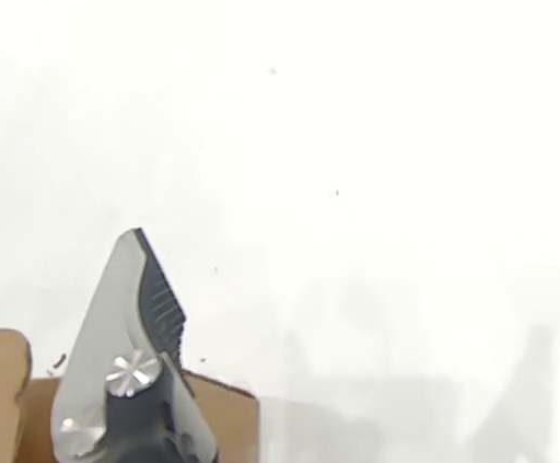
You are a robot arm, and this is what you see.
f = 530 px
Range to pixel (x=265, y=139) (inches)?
I'd say 12.8 inches.

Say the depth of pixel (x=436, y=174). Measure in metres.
Close to 0.286 metres.

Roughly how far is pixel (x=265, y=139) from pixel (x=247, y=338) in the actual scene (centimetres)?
Looks like 12.1 centimetres.

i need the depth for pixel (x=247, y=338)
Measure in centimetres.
Somewhere near 27.6 centimetres.

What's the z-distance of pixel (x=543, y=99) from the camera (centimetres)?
Roughly 28.7 centimetres from the viewpoint.

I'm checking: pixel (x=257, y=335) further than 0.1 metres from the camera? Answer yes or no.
yes

